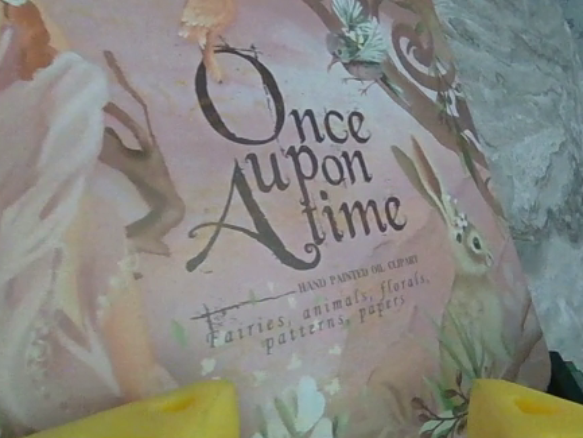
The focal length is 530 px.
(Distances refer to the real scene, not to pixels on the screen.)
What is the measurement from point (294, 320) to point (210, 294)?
23 mm

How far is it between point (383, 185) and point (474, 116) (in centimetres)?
25.9

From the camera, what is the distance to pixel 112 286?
10.2cm

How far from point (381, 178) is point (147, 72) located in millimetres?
73

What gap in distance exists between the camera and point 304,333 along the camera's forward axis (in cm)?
12.4

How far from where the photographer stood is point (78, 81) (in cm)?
10.2

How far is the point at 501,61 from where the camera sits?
438 millimetres

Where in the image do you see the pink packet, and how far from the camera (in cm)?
(243, 157), 12.0 cm

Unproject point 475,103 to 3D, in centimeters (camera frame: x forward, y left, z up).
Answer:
(38.7, -13.9, 8.7)

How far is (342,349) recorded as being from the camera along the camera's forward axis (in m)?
0.130

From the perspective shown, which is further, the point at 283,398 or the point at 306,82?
the point at 306,82

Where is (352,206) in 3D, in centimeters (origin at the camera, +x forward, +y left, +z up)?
(14.4, -1.7, 0.3)

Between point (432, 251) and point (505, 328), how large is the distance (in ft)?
0.131

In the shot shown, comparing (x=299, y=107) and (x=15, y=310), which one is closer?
(x=15, y=310)

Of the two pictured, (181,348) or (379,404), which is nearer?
(181,348)

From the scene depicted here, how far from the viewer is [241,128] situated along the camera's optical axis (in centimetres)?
12.1

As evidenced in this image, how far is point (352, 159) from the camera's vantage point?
0.483ft

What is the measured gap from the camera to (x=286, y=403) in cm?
11.8
